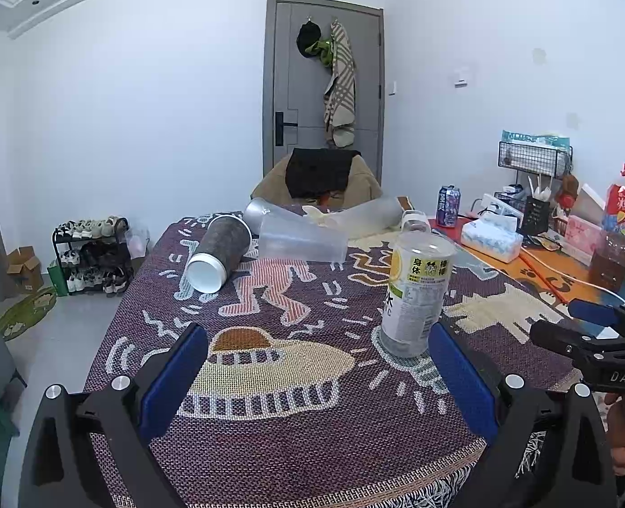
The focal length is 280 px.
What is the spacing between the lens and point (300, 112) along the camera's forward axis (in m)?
1.76

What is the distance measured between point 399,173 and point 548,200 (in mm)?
1285

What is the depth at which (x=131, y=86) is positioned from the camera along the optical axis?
4.407 ft

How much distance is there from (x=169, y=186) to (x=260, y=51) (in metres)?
1.14

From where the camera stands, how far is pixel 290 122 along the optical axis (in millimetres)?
1774

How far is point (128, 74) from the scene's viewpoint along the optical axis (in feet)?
4.26

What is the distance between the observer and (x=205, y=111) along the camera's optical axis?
5.222 feet

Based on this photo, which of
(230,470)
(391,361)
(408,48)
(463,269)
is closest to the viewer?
(230,470)

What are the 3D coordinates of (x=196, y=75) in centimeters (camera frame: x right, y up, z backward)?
(-78.8, 119.1, -146.4)

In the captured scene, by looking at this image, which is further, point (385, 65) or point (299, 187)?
point (385, 65)

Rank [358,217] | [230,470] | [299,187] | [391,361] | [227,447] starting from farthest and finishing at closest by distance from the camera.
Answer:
[299,187]
[358,217]
[391,361]
[227,447]
[230,470]

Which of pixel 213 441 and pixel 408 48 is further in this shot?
pixel 408 48

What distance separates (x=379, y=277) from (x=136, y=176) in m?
1.86

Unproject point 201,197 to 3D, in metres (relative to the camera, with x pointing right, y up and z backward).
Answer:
(-0.783, 0.394, -1.815)

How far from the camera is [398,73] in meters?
1.59

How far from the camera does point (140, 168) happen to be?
1601 millimetres

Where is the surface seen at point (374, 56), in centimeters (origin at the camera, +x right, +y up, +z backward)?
(46.5, 150.2, -169.0)

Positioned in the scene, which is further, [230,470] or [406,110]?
[406,110]

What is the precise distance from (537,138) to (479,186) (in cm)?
46.2

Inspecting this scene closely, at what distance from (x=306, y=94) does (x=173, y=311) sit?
5.956 feet

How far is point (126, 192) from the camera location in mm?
1630

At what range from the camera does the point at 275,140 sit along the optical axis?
1801 millimetres

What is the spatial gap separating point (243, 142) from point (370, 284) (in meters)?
1.64
